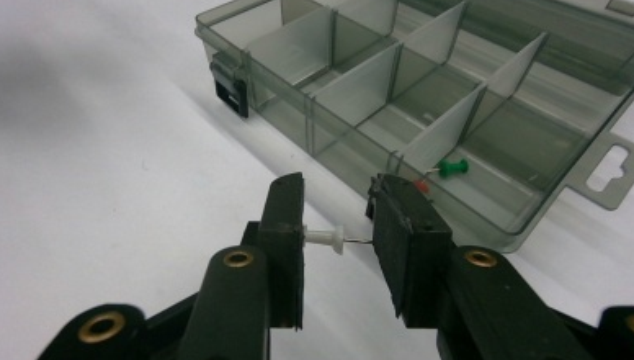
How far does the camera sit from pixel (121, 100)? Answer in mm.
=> I'd say 219 mm.
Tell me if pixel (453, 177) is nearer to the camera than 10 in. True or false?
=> true
